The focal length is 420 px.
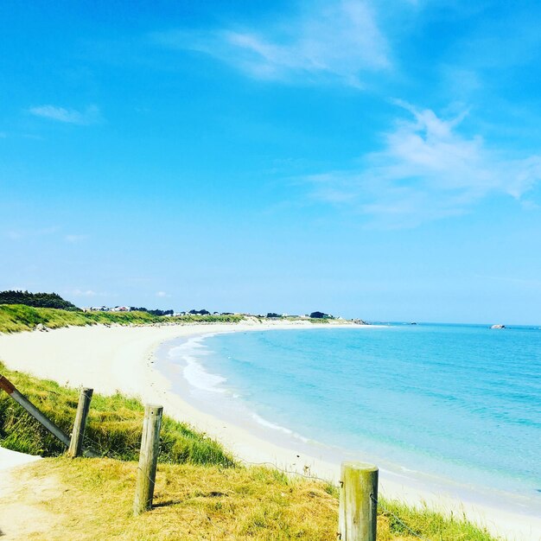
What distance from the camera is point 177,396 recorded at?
21.2 metres

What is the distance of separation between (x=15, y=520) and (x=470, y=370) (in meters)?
43.9

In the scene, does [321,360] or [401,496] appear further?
[321,360]

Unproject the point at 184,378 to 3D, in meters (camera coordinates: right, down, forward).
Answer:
(-5.60, 7.07, 27.20)

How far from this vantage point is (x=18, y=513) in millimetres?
5672

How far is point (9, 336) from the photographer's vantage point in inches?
1350

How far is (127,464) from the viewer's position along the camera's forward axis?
7.62 m

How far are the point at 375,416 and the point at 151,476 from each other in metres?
17.1

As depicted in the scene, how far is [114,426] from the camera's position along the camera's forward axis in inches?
360

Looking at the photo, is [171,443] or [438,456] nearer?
[171,443]

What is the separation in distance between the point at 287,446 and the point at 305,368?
23.2m

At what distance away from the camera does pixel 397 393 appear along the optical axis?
27.4 meters

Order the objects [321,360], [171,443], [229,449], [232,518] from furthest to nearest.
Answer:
[321,360]
[229,449]
[171,443]
[232,518]

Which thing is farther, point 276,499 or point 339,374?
point 339,374

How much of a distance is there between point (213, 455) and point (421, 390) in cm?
2357

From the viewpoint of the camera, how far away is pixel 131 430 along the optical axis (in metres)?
9.20

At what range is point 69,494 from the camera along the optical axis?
6305mm

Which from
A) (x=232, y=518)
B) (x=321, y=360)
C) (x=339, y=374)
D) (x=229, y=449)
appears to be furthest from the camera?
(x=321, y=360)

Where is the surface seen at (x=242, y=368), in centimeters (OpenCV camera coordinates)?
(-232, 810, 3447)

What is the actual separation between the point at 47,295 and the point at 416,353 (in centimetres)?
6608

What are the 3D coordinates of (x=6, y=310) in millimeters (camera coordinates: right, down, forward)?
(-26698, 4064, 42219)

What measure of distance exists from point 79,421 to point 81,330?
51.0 m

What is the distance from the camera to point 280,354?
49.8 meters
